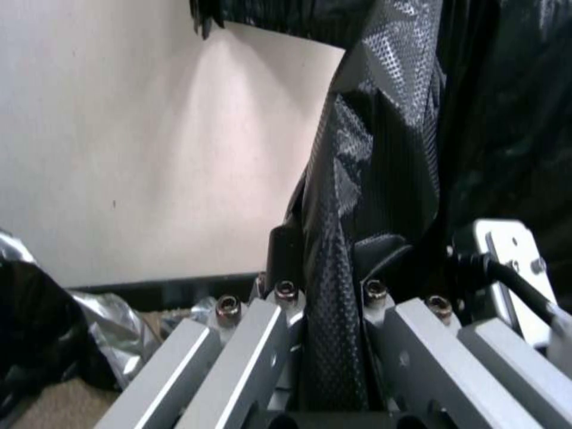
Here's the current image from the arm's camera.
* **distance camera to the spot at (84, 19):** 13.4 inches.
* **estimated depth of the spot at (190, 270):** 20.5 inches.
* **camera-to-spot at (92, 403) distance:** 15.8 inches.
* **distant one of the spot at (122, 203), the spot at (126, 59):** The spot at (122, 203).
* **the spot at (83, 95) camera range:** 14.5 inches.
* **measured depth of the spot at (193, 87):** 15.9 inches.
